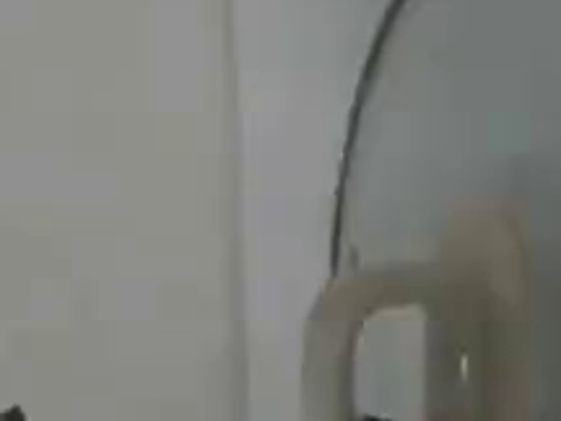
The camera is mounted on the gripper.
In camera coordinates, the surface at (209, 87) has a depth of 48 centimetres.
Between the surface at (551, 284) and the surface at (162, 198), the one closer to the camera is the surface at (551, 284).
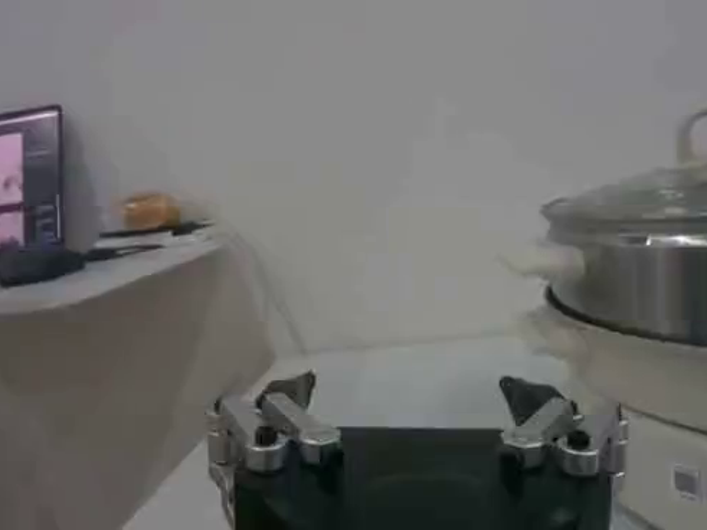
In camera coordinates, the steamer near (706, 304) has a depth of 24 centimetres.
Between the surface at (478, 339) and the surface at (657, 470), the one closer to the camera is the surface at (657, 470).
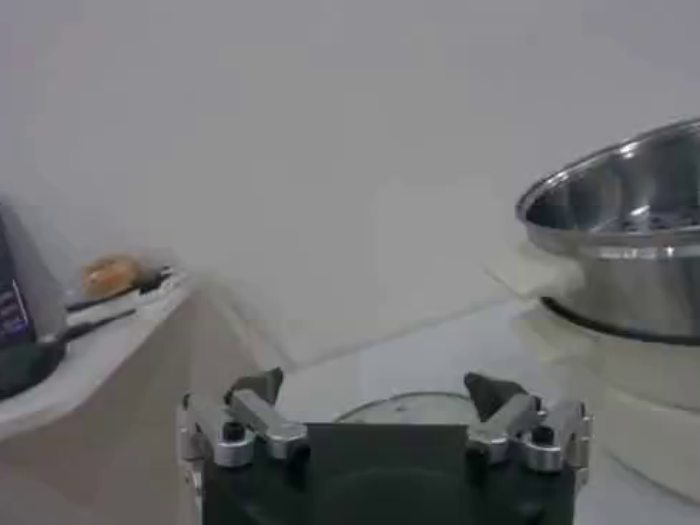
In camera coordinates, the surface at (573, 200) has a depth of 46 centimetres.
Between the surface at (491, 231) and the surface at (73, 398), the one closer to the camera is the surface at (73, 398).
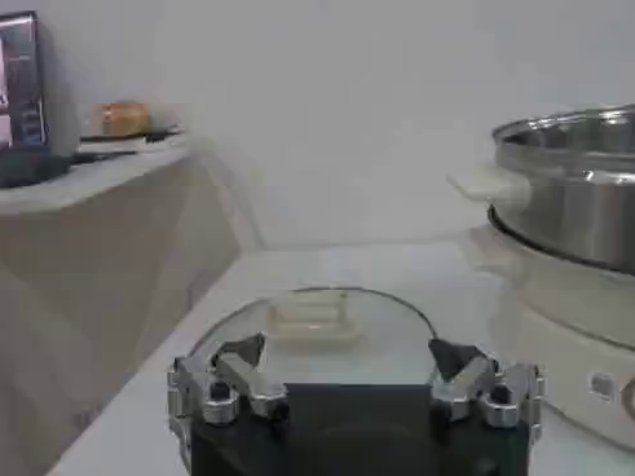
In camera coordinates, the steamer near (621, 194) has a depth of 25 centimetres.
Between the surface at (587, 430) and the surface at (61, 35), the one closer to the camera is the surface at (587, 430).
